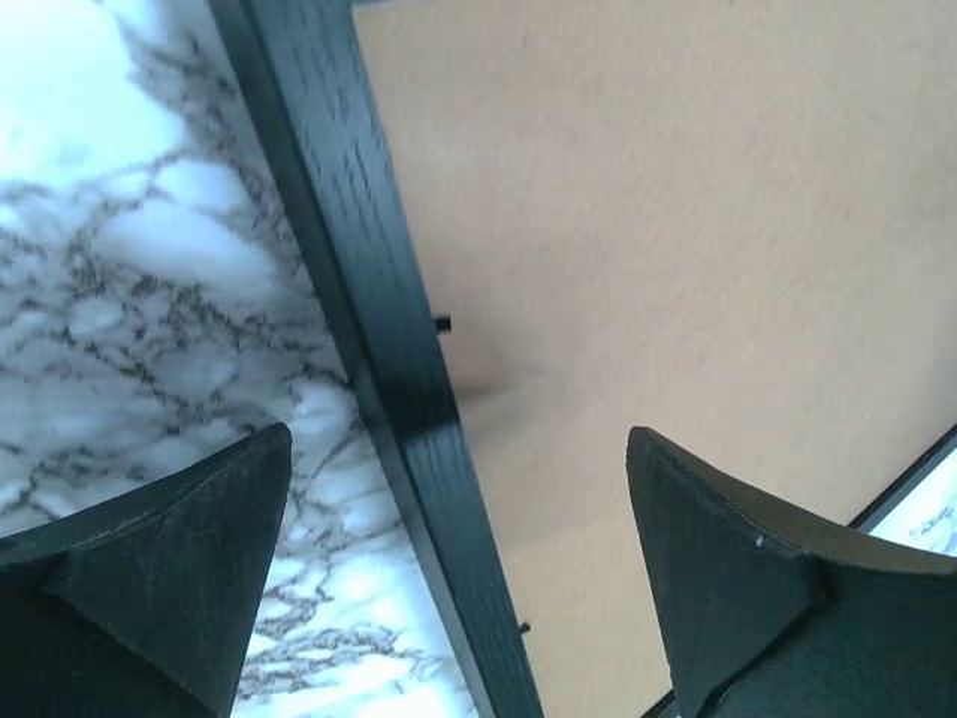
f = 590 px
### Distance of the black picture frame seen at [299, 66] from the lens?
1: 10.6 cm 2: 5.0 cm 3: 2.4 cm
1

